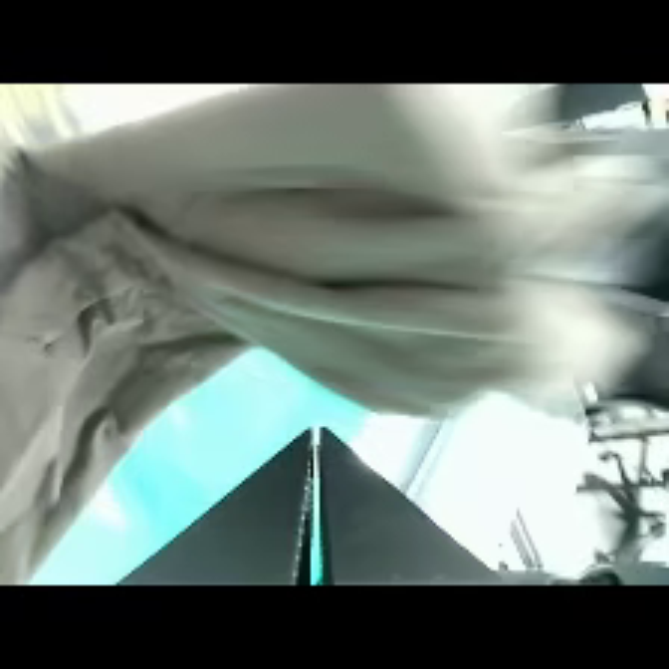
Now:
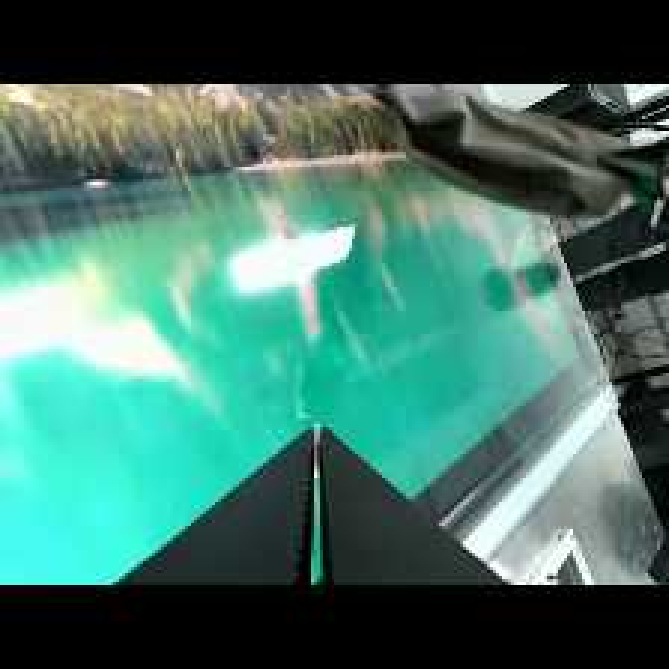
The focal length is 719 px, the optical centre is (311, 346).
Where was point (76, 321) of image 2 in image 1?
out of view
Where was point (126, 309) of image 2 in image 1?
out of view
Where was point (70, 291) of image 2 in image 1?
out of view
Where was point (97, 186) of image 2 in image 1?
out of view
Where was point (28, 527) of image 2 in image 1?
out of view
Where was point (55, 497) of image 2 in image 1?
out of view
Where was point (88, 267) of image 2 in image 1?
out of view
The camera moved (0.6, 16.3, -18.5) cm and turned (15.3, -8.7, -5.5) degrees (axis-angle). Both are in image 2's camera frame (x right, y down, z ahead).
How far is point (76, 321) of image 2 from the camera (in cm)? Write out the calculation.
In image 1: out of view, so can't triangulate
Estimated depth ≈ 53.4 cm
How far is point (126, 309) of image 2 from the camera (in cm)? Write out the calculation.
In image 1: out of view, so can't triangulate
Estimated depth ≈ 57.0 cm
